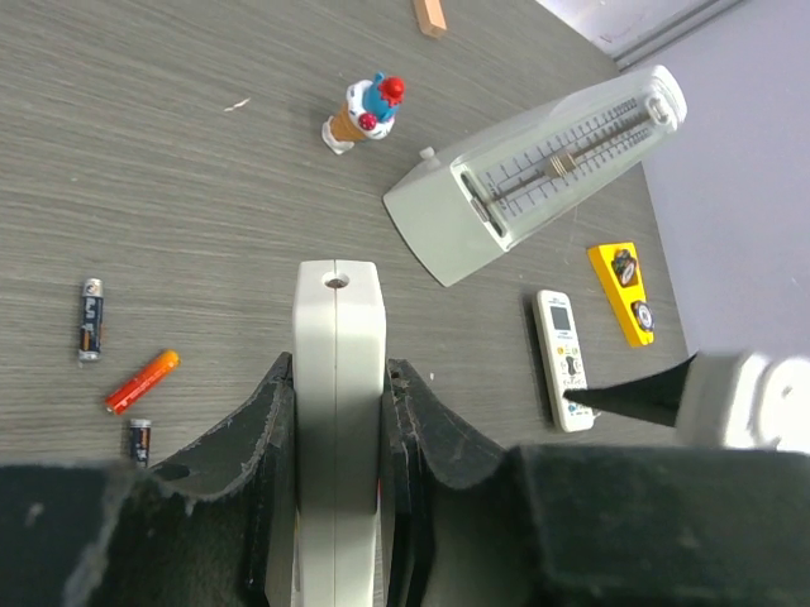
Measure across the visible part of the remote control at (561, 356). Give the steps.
Actual size ≈ 12.9 cm
Opposite edges: (547, 291), (577, 430)
Size in pixels = √((577 - 547)² + (430 - 291)²) = 142 px
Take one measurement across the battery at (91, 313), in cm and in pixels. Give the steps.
Actual size ≈ 4.2 cm
Opposite edges: (89, 361), (94, 278)
Size in pixels = √((94 - 89)² + (361 - 278)²) = 83 px
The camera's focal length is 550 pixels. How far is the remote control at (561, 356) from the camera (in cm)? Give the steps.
Depth = focal length × actual size / size in pixels = 550 × 12.9 / 142 = 50.0 cm
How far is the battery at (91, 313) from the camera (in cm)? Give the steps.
Depth = focal length × actual size / size in pixels = 550 × 4.2 / 83 = 27.8 cm
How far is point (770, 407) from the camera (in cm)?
19.9
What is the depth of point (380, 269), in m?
0.416
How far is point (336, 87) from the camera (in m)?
0.438
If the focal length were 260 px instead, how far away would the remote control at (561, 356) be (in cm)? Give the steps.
Depth = focal length × actual size / size in pixels = 260 × 12.9 / 142 = 23.6 cm
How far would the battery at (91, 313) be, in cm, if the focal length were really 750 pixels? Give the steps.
Depth = focal length × actual size / size in pixels = 750 × 4.2 / 83 = 38.0 cm
